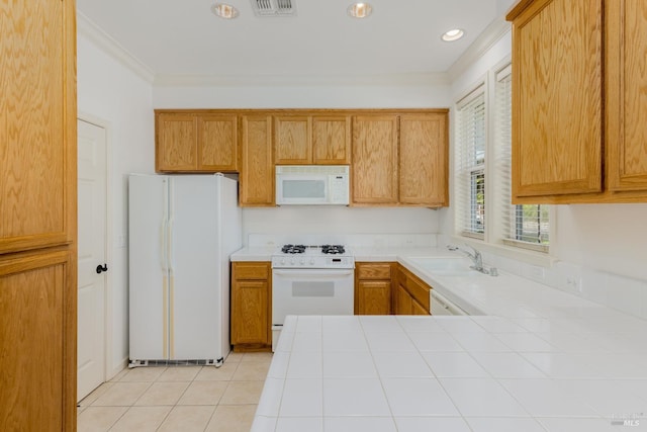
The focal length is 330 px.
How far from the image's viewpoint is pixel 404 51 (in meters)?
2.79

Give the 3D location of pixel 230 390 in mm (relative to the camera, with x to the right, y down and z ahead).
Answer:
(-698, 1312, 2467)

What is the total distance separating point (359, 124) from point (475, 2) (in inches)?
55.3

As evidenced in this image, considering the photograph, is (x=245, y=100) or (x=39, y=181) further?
(x=245, y=100)

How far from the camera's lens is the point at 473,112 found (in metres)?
2.95

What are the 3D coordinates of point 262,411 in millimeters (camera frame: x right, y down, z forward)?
(-129, 411, 689)

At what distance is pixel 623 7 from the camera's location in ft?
3.30

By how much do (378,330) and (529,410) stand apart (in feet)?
1.73

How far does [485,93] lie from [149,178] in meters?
2.82

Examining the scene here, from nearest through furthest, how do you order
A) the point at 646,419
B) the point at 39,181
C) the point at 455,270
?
the point at 646,419 → the point at 39,181 → the point at 455,270

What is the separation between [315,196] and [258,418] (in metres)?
2.65

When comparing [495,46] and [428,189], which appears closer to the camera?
[495,46]

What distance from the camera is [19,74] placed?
1.07 m

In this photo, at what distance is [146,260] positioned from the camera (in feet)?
9.15

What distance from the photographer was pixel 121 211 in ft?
9.05

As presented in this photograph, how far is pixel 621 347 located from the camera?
3.38 ft

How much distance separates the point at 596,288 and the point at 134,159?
3.42 m

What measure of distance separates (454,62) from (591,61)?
2.11 metres

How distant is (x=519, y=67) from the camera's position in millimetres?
1561

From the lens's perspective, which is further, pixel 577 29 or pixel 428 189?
pixel 428 189

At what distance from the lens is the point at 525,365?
89 cm

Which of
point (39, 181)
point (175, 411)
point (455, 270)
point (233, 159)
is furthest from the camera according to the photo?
point (233, 159)

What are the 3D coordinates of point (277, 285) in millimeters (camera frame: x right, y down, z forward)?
(-422, 640, 3002)
